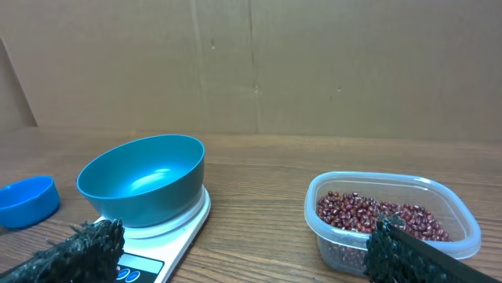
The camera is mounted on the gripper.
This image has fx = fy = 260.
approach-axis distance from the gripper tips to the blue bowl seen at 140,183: 0.271m
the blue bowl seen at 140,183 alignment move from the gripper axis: 0.177m left; 0.162m down
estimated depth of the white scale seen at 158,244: 0.316m
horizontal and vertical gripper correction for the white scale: 0.114m left; 0.178m down
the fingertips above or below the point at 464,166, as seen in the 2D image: below
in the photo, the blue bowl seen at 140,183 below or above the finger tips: above
